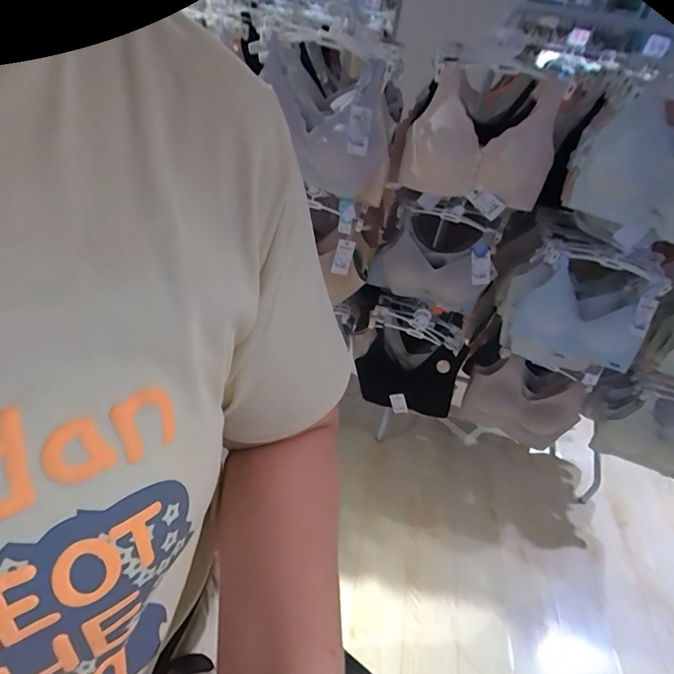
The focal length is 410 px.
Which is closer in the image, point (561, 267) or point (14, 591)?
point (14, 591)

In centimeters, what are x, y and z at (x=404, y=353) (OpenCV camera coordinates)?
(23.3, 5.7, 142.8)

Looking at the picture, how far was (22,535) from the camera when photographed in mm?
140

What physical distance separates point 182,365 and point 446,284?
1085 mm

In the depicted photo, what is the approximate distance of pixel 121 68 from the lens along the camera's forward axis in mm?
150

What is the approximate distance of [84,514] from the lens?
0.15m

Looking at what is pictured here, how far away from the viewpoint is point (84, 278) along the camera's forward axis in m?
0.15

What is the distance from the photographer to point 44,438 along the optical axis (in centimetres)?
14.3

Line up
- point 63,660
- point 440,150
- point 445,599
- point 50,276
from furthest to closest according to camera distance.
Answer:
point 445,599 → point 440,150 → point 63,660 → point 50,276

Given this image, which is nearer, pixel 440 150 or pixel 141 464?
pixel 141 464

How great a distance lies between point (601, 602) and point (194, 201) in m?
1.77

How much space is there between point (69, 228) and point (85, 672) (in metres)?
0.19

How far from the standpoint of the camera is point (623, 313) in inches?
39.43

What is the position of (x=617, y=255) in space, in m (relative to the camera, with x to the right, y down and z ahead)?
(0.660, -0.192, 0.977)

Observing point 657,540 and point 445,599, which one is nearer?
point 445,599

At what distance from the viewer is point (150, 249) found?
15.8cm

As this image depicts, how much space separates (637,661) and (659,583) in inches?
12.66

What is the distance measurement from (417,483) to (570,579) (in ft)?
1.92

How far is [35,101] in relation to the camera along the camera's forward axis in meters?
0.13

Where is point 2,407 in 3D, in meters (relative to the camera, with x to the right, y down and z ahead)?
(-0.109, 0.023, 0.136)

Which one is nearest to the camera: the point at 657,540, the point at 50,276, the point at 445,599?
the point at 50,276

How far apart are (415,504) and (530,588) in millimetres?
443

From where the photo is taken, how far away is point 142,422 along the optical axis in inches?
6.40
